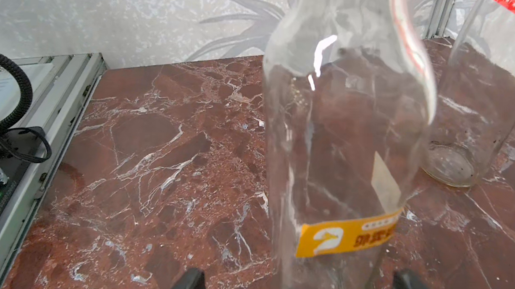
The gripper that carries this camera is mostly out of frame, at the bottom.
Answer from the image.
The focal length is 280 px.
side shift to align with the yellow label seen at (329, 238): 11 mm to the right
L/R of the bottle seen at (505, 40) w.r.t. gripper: right
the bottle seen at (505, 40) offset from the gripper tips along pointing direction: 166 mm
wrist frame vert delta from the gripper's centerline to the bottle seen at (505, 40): 39 mm up
